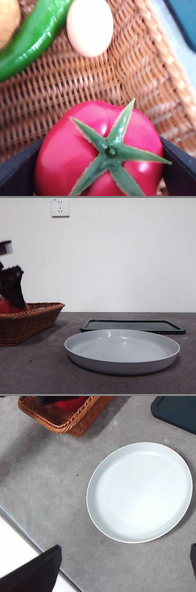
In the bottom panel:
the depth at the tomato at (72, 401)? 455 mm
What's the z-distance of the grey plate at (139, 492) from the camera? 380 mm
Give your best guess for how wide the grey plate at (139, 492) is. 186 mm
